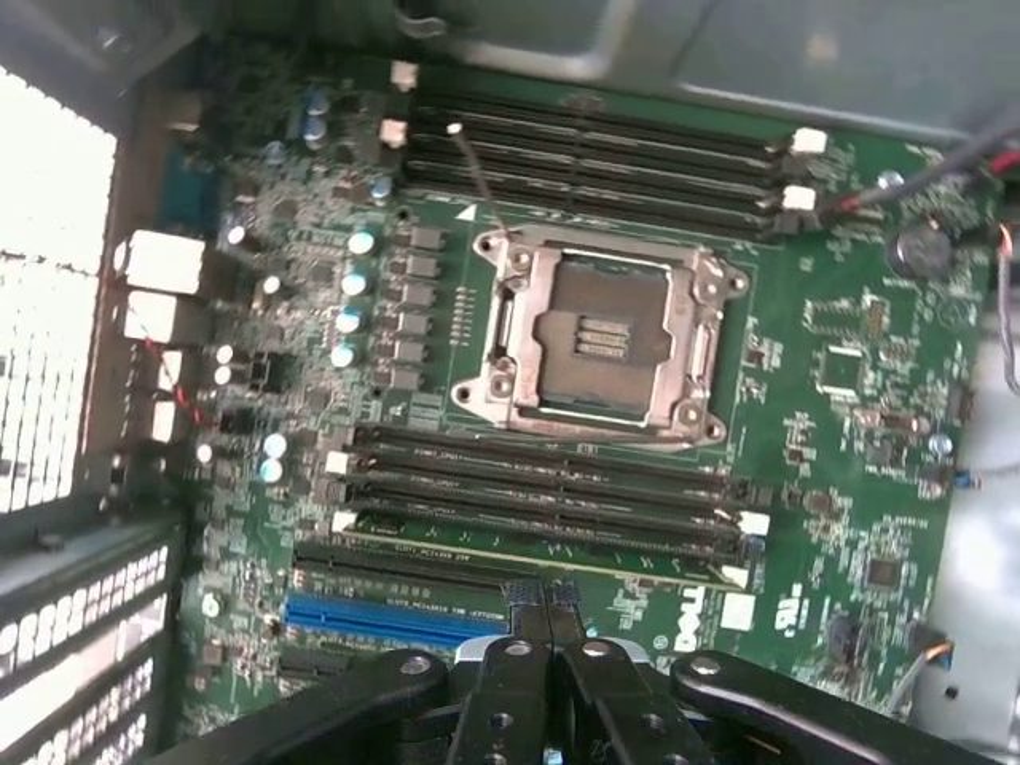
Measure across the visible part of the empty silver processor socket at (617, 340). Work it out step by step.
Physical span: about 8.4 cm
Edges: (488, 323), (715, 354)
Span in pixels = sqrt((715 - 488)^2 + (354 - 323)^2) = 229 px
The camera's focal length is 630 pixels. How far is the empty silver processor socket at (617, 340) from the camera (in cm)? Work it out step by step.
Depth = focal length * physical span / span in pixels = 630 * 8.4 / 229 = 23.1 cm
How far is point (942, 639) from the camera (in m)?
0.24
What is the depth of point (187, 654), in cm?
23.5
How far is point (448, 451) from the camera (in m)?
0.23
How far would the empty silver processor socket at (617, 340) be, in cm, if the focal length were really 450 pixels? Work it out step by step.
Depth = focal length * physical span / span in pixels = 450 * 8.4 / 229 = 16.5 cm
